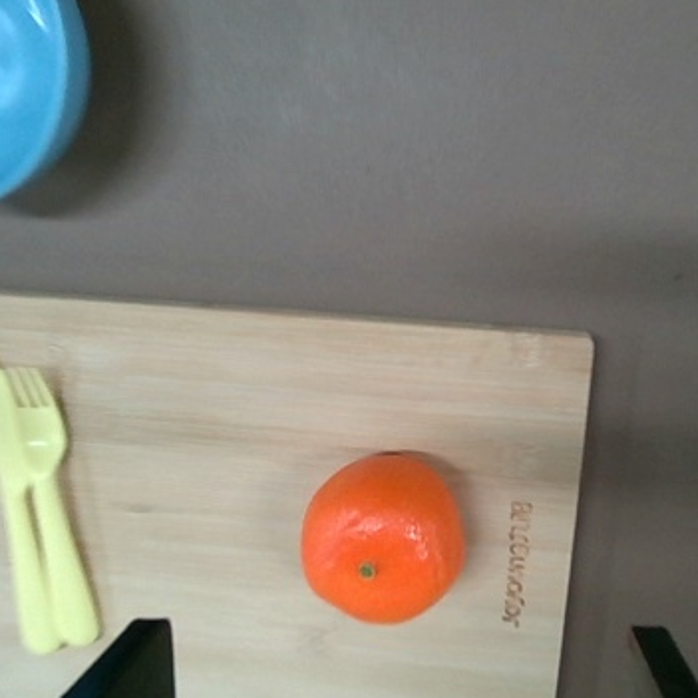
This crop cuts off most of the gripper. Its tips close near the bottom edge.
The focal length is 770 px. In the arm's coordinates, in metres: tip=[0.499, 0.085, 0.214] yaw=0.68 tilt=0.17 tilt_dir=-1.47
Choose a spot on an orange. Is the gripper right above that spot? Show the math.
Orange: pixel (384, 535)
Where the gripper would land: (468, 405)
Error right in the image ≈ -0.033 m
Error up in the image ≈ -0.044 m
Image right, in the arm's axes = (cos(yaw), sin(yaw)) = (cos(0.68), sin(0.68)) = (0.778, 0.629)
Image up, in the arm's axes = (-sin(yaw), cos(yaw)) = (-0.629, 0.778)
Move = error right × image right + error up × image up = -0.033 × (0.778, 0.629) + (-0.044) × (-0.629, 0.778) = (0.002, -0.055) m
Target = tip + move = (0.499, 0.085) + (0.002, -0.055) = (0.501, 0.030) m
Distance to move = √(0.002² + (-0.055)²) = 0.055 m
Lined up (within 0.02 m)? 0.055 ≥ 0.02, so no
